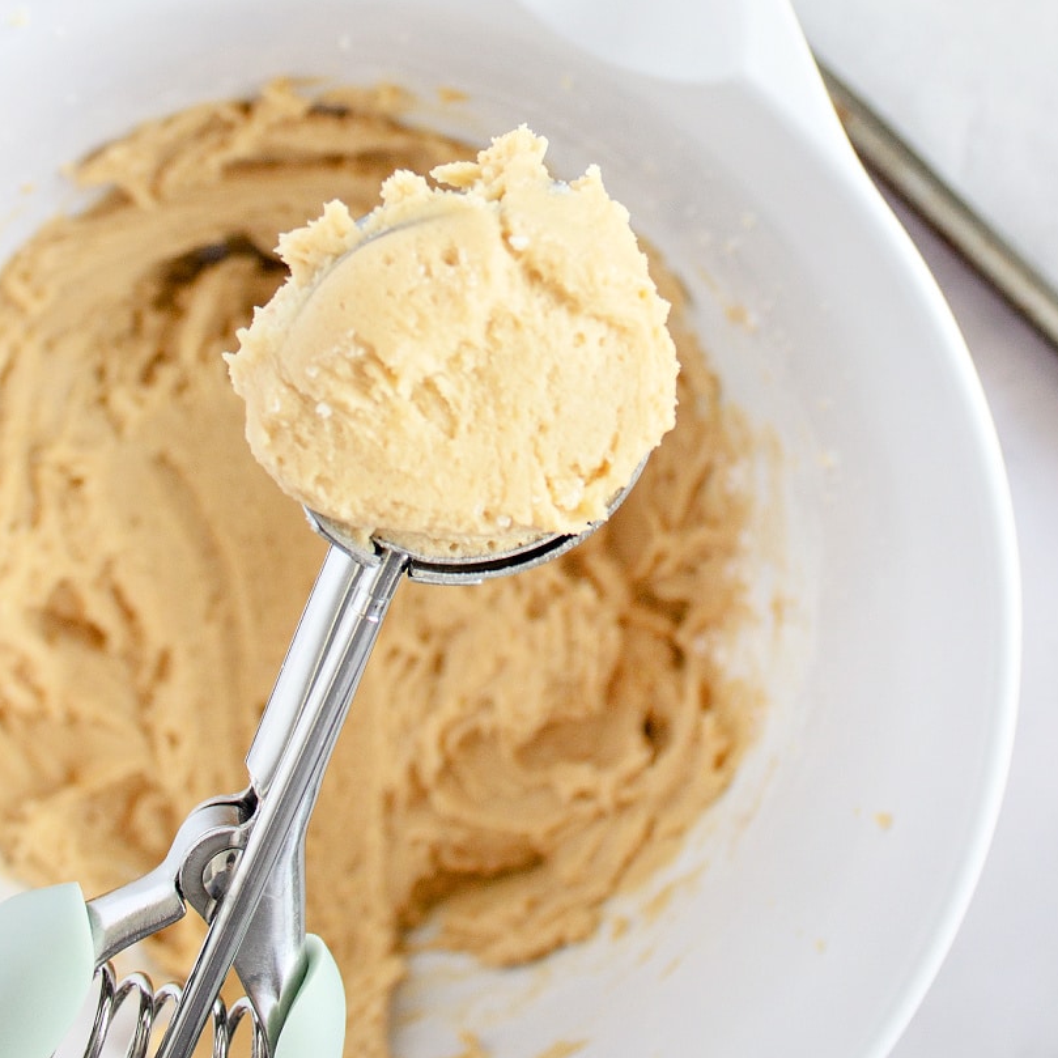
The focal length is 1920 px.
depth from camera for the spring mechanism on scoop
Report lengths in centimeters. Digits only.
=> 25.7
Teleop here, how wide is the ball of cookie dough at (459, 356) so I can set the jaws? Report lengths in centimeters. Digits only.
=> 4.8
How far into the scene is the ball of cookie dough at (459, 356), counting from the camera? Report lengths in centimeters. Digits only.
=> 23.4
